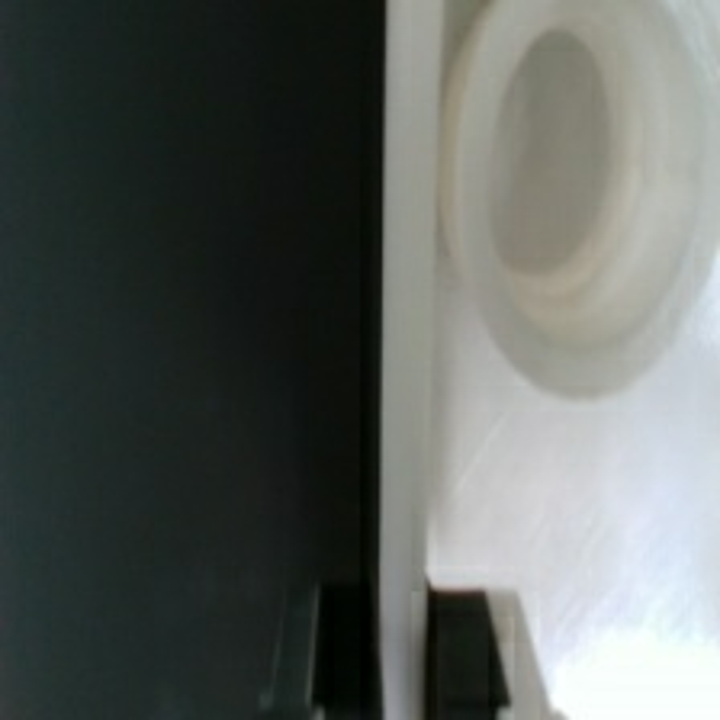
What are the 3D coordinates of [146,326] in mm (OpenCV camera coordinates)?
(-56, -4, 131)

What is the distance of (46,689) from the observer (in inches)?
5.57

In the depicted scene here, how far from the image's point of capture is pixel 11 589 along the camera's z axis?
13.5cm

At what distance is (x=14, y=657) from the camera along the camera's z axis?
136mm

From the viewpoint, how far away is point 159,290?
0.431 feet

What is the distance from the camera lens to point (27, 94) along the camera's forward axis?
0.379ft

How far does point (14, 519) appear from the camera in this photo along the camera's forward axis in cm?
13.7

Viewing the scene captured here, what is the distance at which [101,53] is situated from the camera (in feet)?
0.37

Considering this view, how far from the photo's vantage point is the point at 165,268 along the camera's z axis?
131 mm

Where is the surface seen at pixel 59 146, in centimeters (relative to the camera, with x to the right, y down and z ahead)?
(-7.3, -2.8, 12.1)

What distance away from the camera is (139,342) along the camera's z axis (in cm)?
13.1
